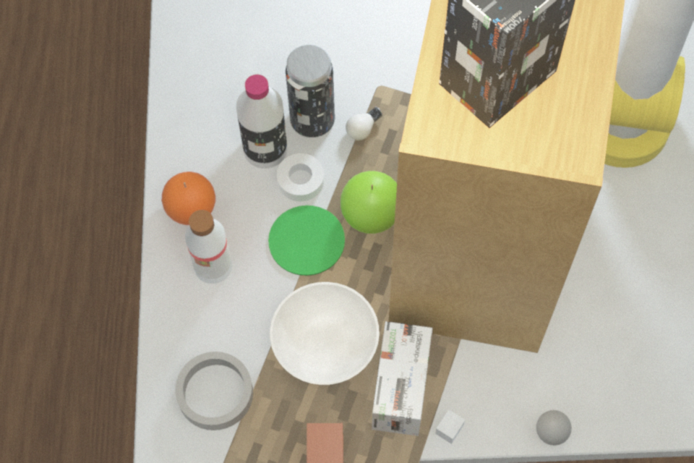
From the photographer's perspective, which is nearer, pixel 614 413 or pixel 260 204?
pixel 614 413

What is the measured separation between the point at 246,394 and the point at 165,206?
0.28 metres

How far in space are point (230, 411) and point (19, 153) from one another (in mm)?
1280

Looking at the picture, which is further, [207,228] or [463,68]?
[207,228]

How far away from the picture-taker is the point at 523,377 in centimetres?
155.8

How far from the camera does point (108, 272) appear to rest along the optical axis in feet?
8.23

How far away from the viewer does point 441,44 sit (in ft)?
4.02

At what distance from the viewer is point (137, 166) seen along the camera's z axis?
2.61 meters

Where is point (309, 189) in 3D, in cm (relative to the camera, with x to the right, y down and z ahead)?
(-5.0, -5.7, 165.3)

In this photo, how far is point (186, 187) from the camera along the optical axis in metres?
1.60

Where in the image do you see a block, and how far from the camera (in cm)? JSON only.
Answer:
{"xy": [450, 426], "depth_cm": 150.8}

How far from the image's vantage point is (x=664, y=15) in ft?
4.68

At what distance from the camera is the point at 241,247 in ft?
5.38

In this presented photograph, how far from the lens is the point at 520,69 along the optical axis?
3.698 feet

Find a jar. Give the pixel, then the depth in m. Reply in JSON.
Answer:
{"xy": [310, 90], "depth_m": 1.594}

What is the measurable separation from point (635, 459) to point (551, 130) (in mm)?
1314

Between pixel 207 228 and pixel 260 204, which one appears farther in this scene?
pixel 260 204

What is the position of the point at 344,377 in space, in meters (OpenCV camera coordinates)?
(-0.003, 0.180, 1.530)

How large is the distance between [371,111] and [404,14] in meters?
0.18
